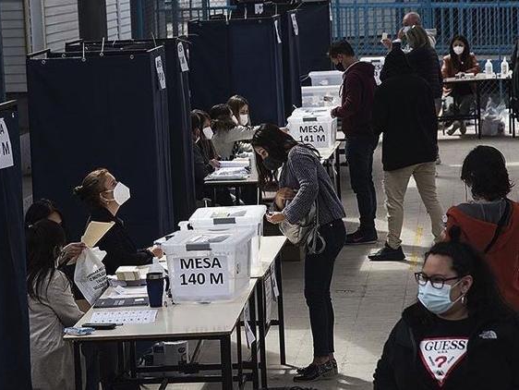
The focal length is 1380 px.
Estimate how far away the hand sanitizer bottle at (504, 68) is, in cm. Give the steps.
Opposite edges: (504, 56), (504, 78)
True size: about 32.0 cm
Size in pixels = 78 - 56 = 22 px
Depth = focal length * true size / size in pixels = 1380 * 32.0 / 22 = 2007.3 cm
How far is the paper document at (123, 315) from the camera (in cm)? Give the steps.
Opposite edges: (90, 317), (156, 315)
True size: about 37.8 cm
Size in pixels = sqrt((156 - 90)^2 + (317 - 315)^2) = 66 px
Depth = focal length * true size / size in pixels = 1380 * 37.8 / 66 = 790.4 cm
